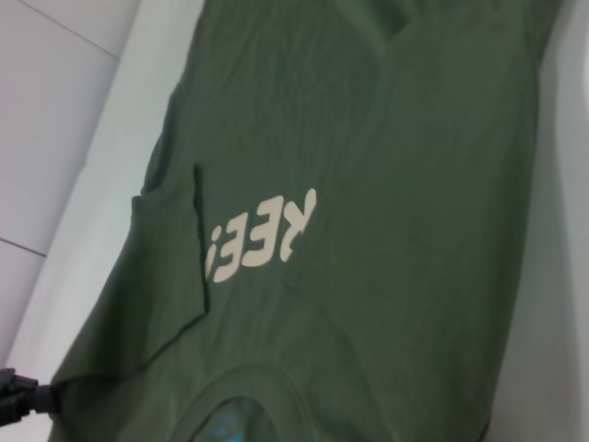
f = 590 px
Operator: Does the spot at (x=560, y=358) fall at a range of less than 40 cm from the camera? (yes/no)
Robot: yes
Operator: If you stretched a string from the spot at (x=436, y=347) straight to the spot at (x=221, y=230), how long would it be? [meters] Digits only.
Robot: 0.250
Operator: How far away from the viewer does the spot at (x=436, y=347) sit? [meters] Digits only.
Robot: 0.274
